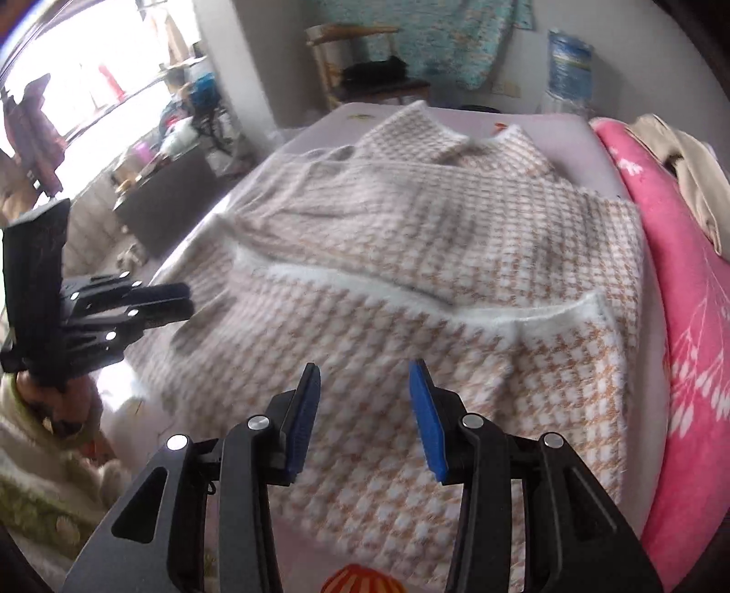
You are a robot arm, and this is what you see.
> From the camera, how far is the point at (479, 310)?
16.7cm
> point (532, 435) or point (220, 357) nearer to camera
point (532, 435)
> How far back from point (538, 215) is point (376, 67) along the optical axis?
70.8cm
> Who's farther from the camera here, point (504, 449) or point (330, 475)?
point (330, 475)
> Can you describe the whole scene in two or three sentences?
A brown and white checked knitted garment is spread out on a bed or padded surface, with black gripper fingers with blue inner faces reaching in from the bottom edge. At the left, a hand is near another black gripper-like device. Behind are a wooden chair, a patterned teal cloth and a large blue water bottle, with bright pink patterned fabric along the right.
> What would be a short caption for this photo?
Gripper over a checked knit garment
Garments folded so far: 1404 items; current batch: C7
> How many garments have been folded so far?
So far, 1404 items have been folded.
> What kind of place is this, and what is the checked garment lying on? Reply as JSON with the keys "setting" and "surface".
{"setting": "a lived-in room", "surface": "a bed or padded surface with a pale cover"}
